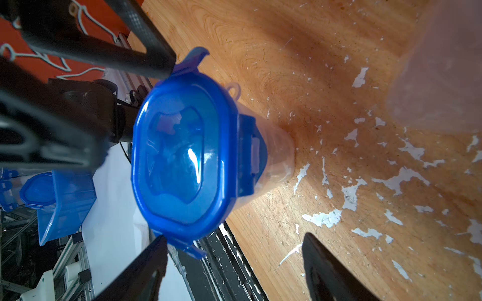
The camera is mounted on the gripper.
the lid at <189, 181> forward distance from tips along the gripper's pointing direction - 0.009 m.
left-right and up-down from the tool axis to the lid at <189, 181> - Left by 0.025 m / up by 0.033 m.
